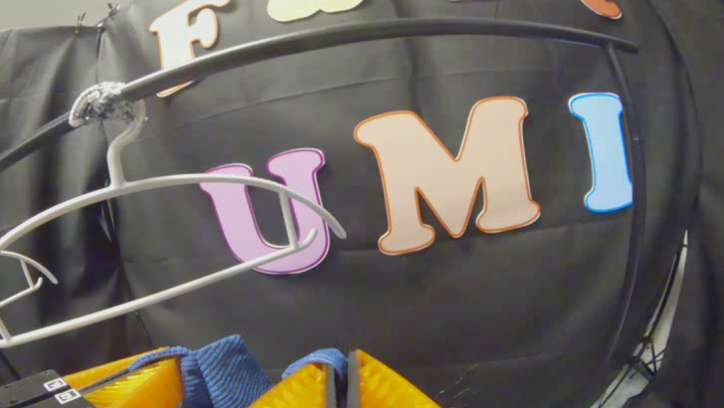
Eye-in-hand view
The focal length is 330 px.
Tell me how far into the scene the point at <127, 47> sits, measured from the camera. 27.0 inches.
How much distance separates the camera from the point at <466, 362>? 26.1 inches.
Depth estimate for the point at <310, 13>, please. 23.9 inches.
